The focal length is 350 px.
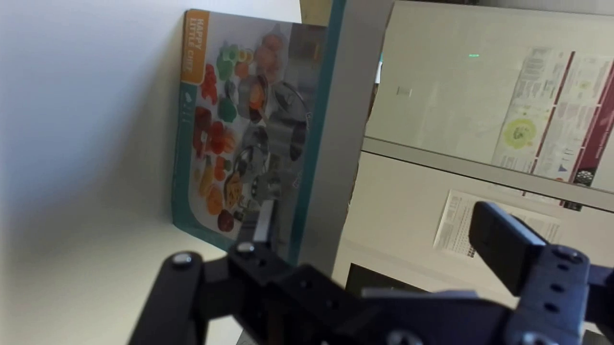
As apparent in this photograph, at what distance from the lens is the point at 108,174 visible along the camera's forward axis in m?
0.306

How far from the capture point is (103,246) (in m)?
0.320

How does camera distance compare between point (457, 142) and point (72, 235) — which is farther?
point (457, 142)

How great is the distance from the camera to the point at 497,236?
0.138 m

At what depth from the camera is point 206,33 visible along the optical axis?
1.064 feet

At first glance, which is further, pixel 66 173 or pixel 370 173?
pixel 370 173

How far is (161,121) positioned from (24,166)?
0.395 ft

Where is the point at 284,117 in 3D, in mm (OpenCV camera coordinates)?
(-21, -50, 306)

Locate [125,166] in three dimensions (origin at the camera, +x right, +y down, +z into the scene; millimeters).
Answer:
(-165, -7, 319)

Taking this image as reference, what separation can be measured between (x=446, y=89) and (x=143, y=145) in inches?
114.91

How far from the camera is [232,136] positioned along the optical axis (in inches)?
13.07

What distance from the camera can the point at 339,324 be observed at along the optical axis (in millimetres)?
78

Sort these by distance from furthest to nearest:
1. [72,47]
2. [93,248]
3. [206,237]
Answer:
[206,237], [93,248], [72,47]

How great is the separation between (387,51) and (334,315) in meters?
3.217

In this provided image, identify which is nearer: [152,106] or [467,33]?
[152,106]

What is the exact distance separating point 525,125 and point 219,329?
2.847 meters

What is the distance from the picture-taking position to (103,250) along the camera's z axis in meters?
0.321

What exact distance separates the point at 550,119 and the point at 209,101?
9.755 feet

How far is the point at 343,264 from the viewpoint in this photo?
345.0 cm

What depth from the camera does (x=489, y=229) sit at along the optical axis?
0.476ft

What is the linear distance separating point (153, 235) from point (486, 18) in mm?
3123

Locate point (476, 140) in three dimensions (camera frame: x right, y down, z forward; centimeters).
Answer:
(134.4, -27.1, 280.7)

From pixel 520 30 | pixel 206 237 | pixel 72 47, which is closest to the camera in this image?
pixel 72 47
